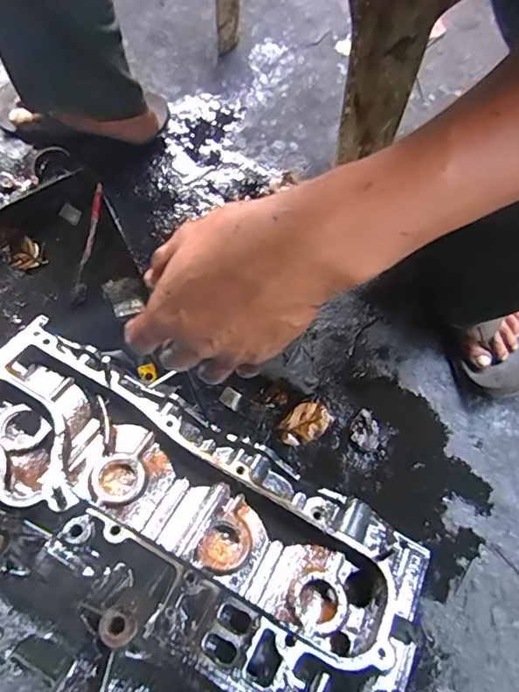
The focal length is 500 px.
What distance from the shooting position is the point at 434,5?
0.447 m

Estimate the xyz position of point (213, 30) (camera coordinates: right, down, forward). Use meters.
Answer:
(-0.079, -0.542, 0.866)

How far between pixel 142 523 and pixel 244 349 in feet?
0.849

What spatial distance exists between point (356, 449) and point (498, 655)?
0.992ft

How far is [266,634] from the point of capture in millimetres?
401

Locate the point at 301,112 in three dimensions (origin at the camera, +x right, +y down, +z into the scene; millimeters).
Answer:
(68, -381, 822)

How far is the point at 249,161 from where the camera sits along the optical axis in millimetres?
810

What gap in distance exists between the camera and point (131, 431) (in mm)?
516

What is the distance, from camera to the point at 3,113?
2.732 ft

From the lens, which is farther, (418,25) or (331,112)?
(331,112)

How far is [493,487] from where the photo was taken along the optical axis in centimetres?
68.3

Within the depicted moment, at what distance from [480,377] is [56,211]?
2.193 feet

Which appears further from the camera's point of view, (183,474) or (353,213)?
(183,474)

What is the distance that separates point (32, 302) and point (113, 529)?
1.501 feet

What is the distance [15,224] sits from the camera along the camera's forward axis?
2.549 ft

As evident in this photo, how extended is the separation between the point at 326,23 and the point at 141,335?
0.814 metres

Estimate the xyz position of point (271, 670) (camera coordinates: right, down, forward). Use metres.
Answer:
(0.009, 0.248, 0.385)

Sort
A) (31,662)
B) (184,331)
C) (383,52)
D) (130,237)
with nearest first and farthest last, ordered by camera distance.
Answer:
1. (184,331)
2. (31,662)
3. (383,52)
4. (130,237)

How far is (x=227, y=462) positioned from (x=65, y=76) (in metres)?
0.562

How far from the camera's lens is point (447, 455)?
2.269 feet

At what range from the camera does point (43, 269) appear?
30.37 inches

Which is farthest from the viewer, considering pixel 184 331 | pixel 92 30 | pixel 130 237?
pixel 130 237

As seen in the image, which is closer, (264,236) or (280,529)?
(264,236)
